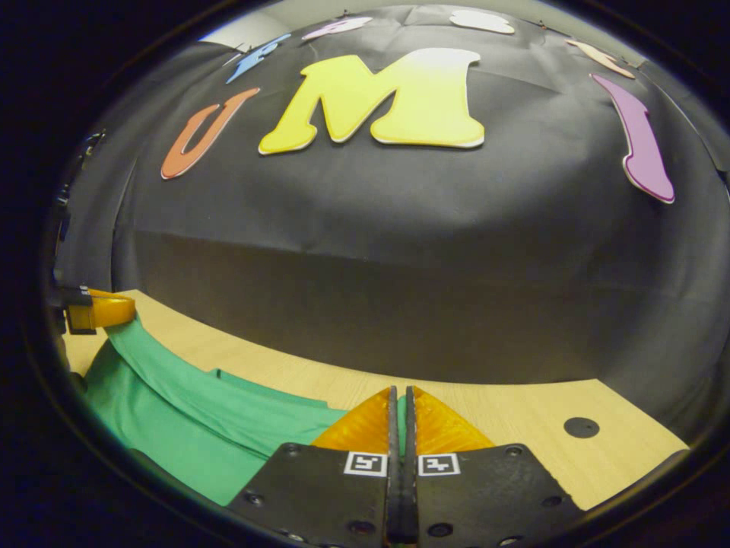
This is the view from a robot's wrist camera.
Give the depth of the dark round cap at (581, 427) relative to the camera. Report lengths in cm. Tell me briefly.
About 14.3 cm from the camera.
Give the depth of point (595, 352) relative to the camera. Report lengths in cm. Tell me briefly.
About 22.3 cm from the camera.
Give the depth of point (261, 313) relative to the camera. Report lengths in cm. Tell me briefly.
About 34.5 cm from the camera.
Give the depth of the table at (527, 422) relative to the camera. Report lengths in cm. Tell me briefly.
About 18.9 cm from the camera.
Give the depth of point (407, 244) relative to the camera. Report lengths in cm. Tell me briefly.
About 26.1 cm from the camera.
